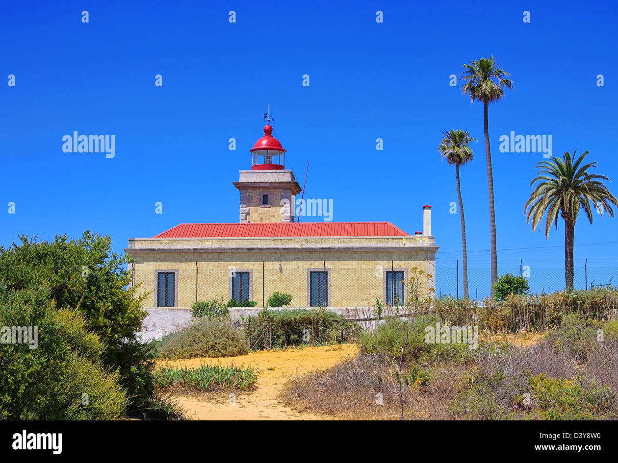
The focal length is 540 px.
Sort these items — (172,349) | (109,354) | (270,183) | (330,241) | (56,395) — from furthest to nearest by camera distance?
(270,183), (330,241), (172,349), (109,354), (56,395)

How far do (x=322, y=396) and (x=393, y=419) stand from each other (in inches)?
65.8

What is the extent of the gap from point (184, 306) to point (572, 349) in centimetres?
1929

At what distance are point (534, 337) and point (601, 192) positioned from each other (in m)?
16.0

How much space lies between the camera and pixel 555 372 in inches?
334

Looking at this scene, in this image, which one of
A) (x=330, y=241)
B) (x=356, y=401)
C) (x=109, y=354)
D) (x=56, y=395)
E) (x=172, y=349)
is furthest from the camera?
(x=330, y=241)

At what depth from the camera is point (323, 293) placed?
25.8 metres

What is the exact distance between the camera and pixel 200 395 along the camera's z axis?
9.85 metres

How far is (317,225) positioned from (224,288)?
6.00 metres

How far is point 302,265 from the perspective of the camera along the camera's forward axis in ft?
85.2

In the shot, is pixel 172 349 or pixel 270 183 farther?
pixel 270 183

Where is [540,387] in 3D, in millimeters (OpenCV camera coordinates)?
(3188, 2158, 7406)

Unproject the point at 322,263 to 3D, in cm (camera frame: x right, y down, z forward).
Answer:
(65, 157, 2594)

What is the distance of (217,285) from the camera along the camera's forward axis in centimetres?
2606

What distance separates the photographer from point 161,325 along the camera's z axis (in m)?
19.9

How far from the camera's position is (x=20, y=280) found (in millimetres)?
6737

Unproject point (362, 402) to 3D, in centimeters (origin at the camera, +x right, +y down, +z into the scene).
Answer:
(86, 274, 859)

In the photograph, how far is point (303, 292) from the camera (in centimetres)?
2581

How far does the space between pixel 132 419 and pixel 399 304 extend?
17.1 metres

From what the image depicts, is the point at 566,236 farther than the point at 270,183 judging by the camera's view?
No

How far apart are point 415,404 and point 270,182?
2683 cm

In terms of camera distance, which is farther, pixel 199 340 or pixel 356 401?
pixel 199 340

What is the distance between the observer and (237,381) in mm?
10456
